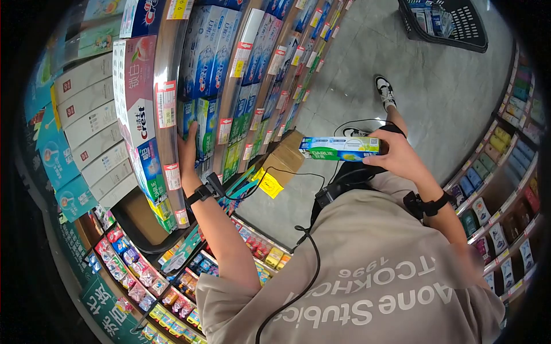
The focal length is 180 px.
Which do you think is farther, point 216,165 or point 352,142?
point 216,165

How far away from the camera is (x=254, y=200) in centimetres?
211.5

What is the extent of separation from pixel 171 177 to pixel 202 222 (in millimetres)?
136

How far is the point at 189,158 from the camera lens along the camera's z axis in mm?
412

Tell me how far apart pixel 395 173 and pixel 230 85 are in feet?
1.398

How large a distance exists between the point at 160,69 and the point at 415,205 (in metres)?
0.547

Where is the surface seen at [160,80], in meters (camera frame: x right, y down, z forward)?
(-0.200, -0.156, 0.206)

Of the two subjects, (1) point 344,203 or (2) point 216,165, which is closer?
(1) point 344,203

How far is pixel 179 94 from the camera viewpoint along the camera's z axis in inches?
13.11

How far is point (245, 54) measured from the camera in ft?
1.113

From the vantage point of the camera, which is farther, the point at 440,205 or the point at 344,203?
the point at 344,203

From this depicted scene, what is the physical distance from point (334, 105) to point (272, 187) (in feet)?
2.429

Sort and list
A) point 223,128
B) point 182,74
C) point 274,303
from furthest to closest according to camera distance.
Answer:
point 223,128 → point 182,74 → point 274,303

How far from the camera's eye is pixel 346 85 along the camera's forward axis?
41.28 inches

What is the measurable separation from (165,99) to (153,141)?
0.096 m

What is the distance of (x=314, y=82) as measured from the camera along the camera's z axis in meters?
1.140

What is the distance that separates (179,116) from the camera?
1.215 ft

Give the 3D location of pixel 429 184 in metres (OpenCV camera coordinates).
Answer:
(0.284, 0.017, 0.252)

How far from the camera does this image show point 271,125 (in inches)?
34.40

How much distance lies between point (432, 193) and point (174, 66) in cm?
51.3

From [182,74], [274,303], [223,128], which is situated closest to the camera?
[274,303]

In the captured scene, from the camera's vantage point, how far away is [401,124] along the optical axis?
68.4 cm

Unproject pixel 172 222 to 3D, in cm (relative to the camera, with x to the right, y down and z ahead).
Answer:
(-36.7, 15.8, 49.5)
